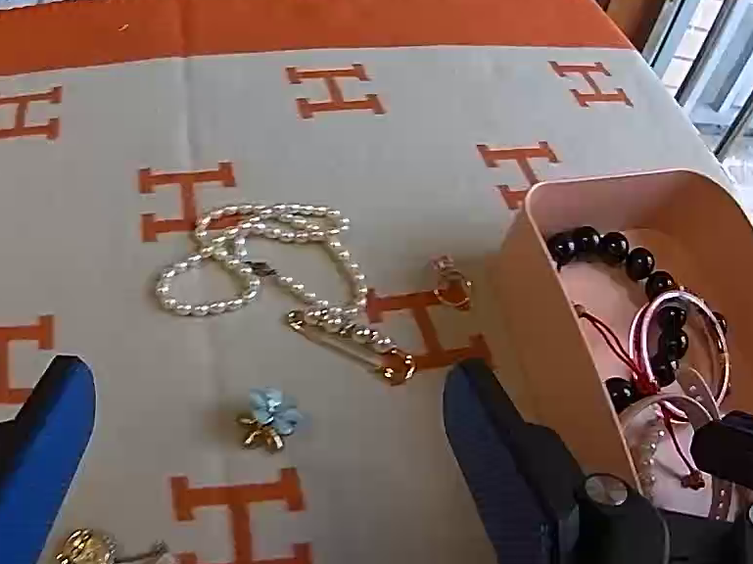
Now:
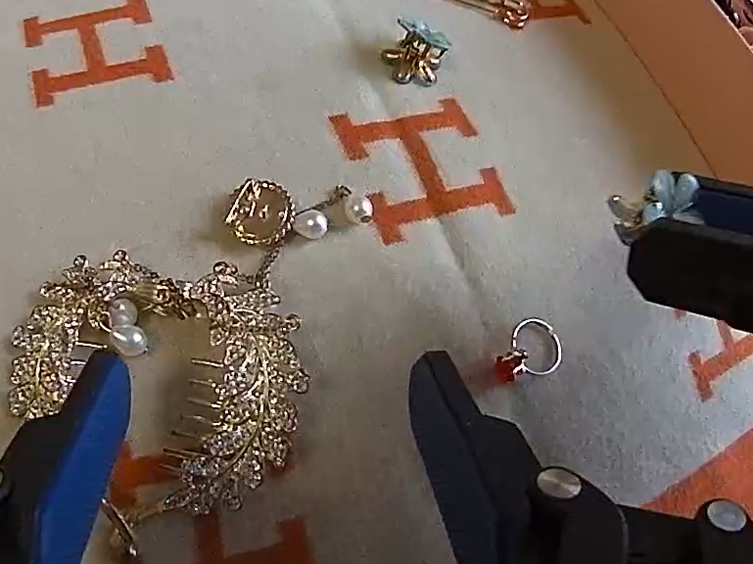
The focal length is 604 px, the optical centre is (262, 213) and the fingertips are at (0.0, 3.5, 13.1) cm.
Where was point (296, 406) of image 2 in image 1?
out of view
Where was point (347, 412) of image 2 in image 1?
out of view
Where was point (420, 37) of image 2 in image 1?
[269, 411]
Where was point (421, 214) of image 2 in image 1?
out of view
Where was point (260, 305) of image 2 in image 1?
out of view
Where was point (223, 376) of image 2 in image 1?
out of view
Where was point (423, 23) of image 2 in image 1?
[280, 394]
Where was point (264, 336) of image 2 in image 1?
out of view
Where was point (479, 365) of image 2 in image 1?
out of view
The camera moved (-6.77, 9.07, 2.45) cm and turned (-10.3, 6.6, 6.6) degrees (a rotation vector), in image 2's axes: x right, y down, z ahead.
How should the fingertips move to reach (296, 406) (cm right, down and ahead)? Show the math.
In image 1: out of view, so can't triangulate
Depth by eye ≈ 13.3 cm
Right of the camera ≈ 0.8 cm
Down from the camera ≈ 4.4 cm
Offset = (right, down, depth) − fingertips = (0.8, 4.4, 13.3) − (0.0, 3.5, 13.1) = (0.8, 0.9, 0.2) cm
If I closed now, would that point be between the fingertips? yes
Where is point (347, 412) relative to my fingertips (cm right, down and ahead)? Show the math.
In image 1: out of view, so can't triangulate
Depth by eye ≈ 14.1 cm
Right of the camera ≈ 2.1 cm
Down from the camera ≈ 4.9 cm
Offset = (right, down, depth) − fingertips = (2.1, 4.9, 14.1) − (0.0, 3.5, 13.1) = (2.1, 1.4, 1.0) cm
If I closed now, would that point be between the fingertips? maybe
